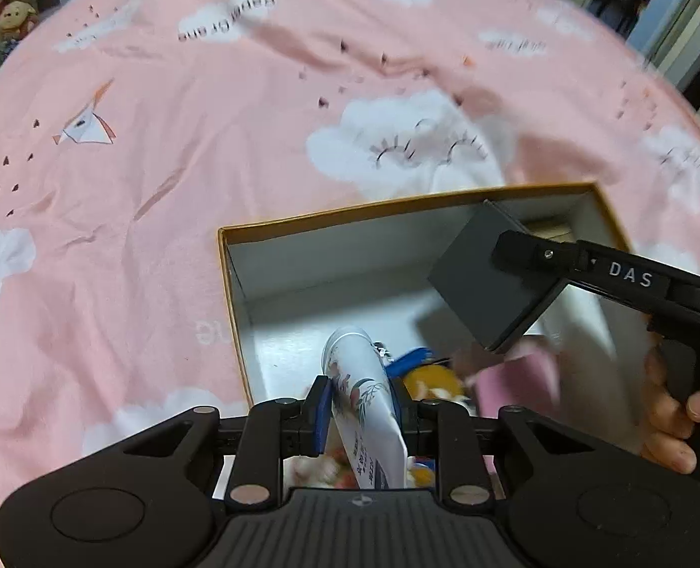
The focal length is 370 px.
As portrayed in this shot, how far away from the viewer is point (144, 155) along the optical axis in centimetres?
35.2

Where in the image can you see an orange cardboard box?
(231, 283)

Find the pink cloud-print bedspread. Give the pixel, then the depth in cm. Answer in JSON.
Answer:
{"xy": [209, 137], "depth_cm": 36.4}

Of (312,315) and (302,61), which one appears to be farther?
(302,61)

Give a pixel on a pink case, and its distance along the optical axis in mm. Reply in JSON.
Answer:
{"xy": [515, 383], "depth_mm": 229}

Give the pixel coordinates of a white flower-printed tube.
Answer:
[364,388]

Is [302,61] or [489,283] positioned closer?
[489,283]

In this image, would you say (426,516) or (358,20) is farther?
(358,20)

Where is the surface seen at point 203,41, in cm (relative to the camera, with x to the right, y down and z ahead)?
(-23.5, -38.4, 47.1)

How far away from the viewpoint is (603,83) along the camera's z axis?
0.51 meters

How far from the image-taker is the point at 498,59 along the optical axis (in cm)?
49.4

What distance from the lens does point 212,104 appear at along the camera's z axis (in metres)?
0.39

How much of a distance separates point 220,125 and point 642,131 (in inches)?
22.20

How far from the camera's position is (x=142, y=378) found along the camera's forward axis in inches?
10.12

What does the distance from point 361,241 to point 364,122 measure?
0.17 metres

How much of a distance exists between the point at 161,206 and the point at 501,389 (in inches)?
12.95

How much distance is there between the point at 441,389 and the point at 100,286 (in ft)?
0.99

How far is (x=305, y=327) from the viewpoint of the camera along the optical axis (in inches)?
11.69

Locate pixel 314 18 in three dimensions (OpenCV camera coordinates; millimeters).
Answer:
(-58, -411, 473)

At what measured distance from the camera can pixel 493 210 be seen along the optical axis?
8.17 inches

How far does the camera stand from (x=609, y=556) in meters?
0.04
